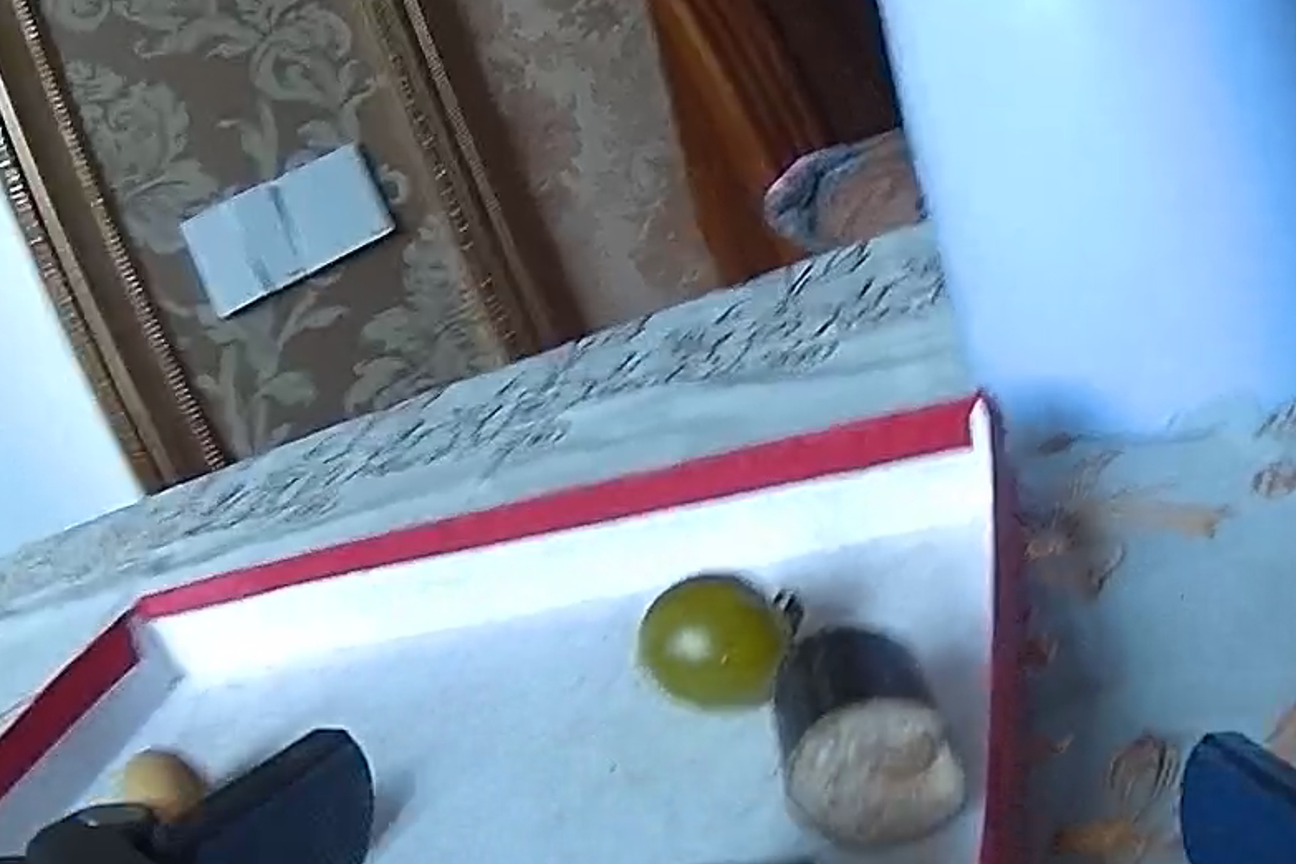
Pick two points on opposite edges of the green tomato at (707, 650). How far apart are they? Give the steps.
True span ≈ 3.2 cm
Edge pixels: (688, 704), (735, 576)
Apparent span = sqrt((735 - 688)^2 + (704 - 576)^2) = 136 px
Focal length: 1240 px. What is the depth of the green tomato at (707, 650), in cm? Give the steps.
Distance = focal length * true span / apparent span = 1240 * 3.2 / 136 = 29.2 cm
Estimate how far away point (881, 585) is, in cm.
32.1
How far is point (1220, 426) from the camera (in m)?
0.342
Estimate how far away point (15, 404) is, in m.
0.921
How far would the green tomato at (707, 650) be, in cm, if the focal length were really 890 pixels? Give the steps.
Distance = focal length * true span / apparent span = 890 * 3.2 / 136 = 20.9 cm
